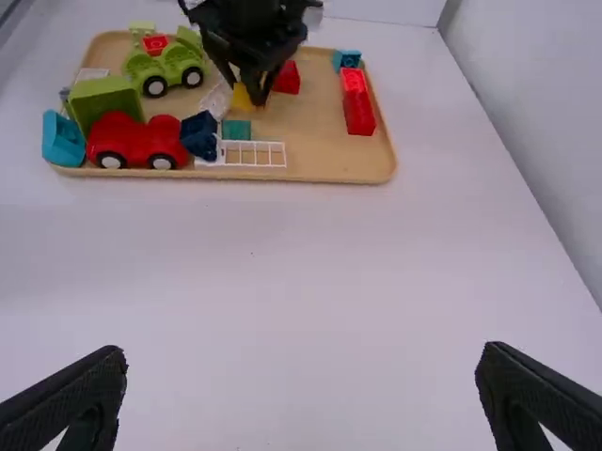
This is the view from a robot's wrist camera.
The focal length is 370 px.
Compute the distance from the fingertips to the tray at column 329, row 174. 34.1 cm.
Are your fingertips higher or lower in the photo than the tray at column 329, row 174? Lower.
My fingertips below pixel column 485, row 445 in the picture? No.
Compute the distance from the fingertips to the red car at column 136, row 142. 33.5 cm.
